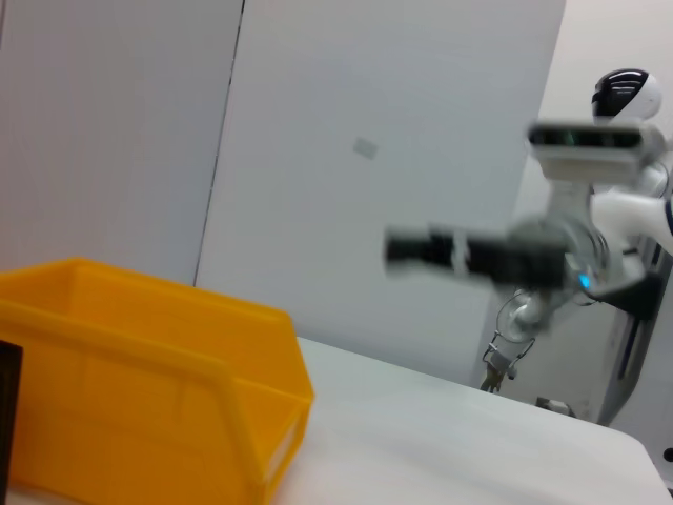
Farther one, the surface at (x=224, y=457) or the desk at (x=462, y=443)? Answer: The desk at (x=462, y=443) lies farther out.
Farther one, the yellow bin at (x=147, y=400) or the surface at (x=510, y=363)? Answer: The surface at (x=510, y=363) lies farther out.
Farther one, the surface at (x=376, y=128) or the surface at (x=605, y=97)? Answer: The surface at (x=605, y=97) lies farther out.
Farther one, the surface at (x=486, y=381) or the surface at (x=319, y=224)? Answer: The surface at (x=486, y=381) lies farther out.
